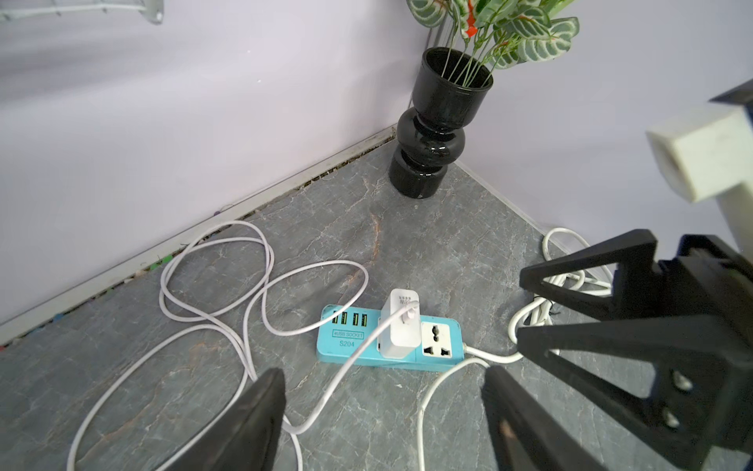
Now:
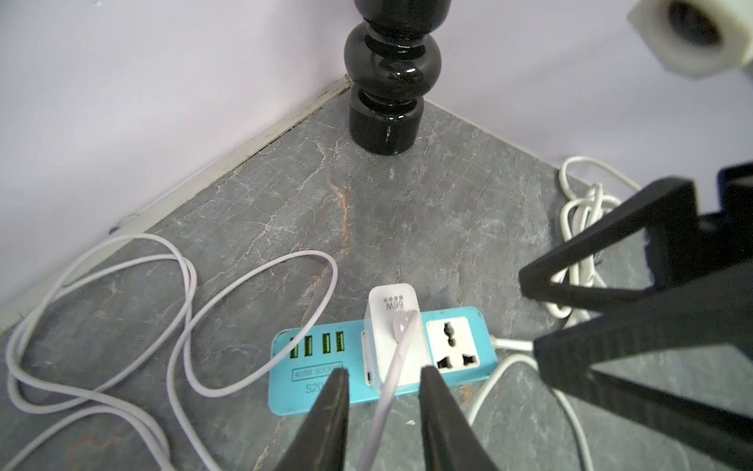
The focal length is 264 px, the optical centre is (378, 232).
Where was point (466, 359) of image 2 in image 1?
[443, 352]
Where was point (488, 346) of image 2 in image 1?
[460, 347]
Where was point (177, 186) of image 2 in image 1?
[262, 190]
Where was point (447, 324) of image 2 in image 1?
[435, 326]
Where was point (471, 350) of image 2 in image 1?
[447, 347]
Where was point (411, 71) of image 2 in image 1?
[442, 148]
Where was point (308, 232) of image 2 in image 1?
[349, 244]
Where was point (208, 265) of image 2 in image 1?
[281, 251]
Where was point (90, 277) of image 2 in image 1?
[207, 243]
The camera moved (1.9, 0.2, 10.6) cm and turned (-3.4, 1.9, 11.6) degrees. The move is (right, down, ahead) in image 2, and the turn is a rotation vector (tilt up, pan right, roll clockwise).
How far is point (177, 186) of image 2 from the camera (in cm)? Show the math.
Match in image 1: (262, 190)
Lens distortion: small
Corrected for the turn = (262, 190) rotated by (3.4, -1.9, -11.6) degrees = (243, 199)
Shift in x = 243 - 177 = 66 px
Pixels from centre = 243 - 378 = -135 px
Depth = (focal length * move right - pixels from centre * move ahead) / shift = (264 * 1.9 - (-135) * 10.6) / 66 = (501.6 - (-1431)) / 66 = 1932.6 / 66 = 29.3 cm
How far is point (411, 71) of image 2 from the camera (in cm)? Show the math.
Match in image 1: (442, 148)
Lens distortion: small, but non-square pixels can throw off triangulation
Estimated depth ~ 26.2 cm
